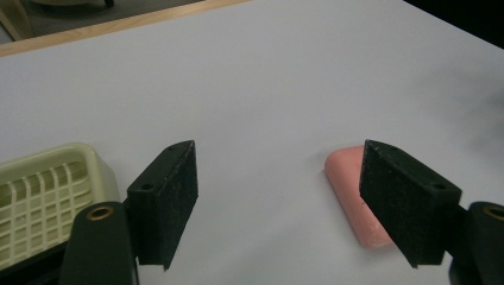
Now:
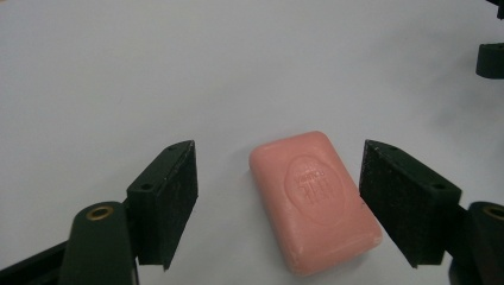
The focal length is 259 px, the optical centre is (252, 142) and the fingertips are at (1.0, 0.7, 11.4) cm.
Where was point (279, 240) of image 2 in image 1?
[356, 220]
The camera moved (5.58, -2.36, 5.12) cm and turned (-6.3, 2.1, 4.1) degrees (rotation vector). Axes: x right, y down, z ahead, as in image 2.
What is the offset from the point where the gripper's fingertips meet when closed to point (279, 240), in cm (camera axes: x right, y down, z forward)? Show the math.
Same point in image 1: (356, 220)
Lens distortion: small
Without the rotation = (356, 220) rotated by (6.3, -2.1, -4.1) degrees = (347, 182)
Shift in x = 347 − 279 = 68 px
Pixels from centre = 347 − 252 = 95 px
Depth = (focal length × move right − pixels from centre × move ahead) / shift = (259 × 5.58 − 95 × 5.12) / 68 = (1445.22 − 486.4) / 68 = 958.82 / 68 = 14.1 cm
Right of the camera = (x − centre x) × depth / focal length = (279 − 252) × 14.1 / 259 = 1.5 cm
Down from the camera = (y − centre y) × depth / focal length = (240 − 142) × 14.1 / 259 = 5.3 cm
From the fingertips = (right, down, depth) − fingertips = (1.5, 5.3, 14.1) − (1.0, 0.7, 11.4) = (0.5, 4.6, 2.7) cm
Between the fingers? no
